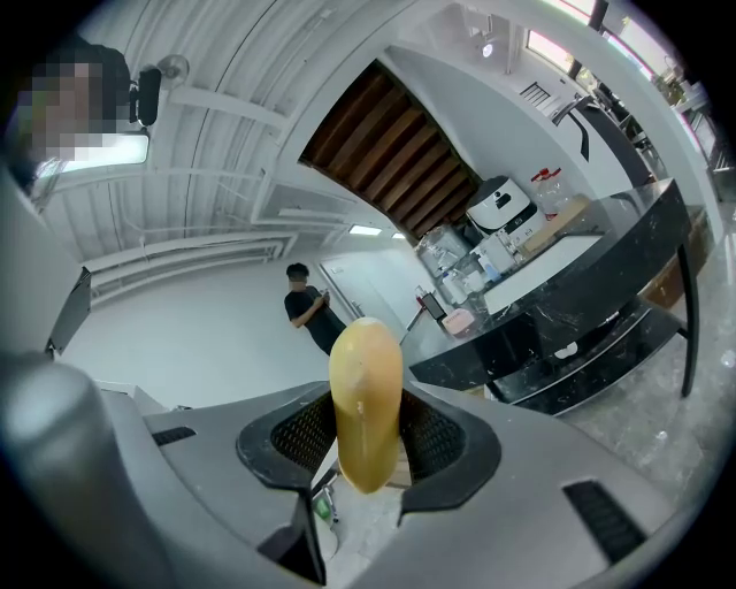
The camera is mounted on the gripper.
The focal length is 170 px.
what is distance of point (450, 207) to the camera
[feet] 7.6 ft
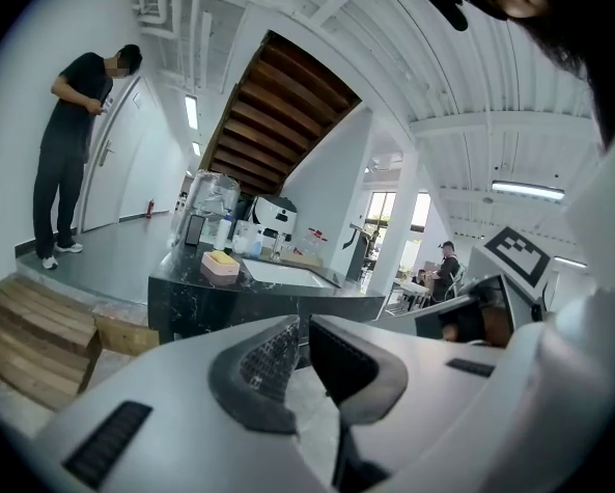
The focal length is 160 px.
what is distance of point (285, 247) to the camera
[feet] 6.5 ft
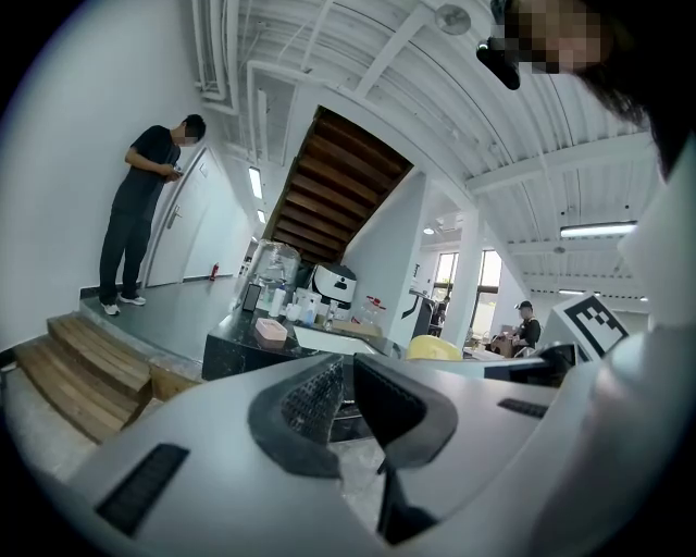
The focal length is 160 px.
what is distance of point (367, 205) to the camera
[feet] 7.4 ft
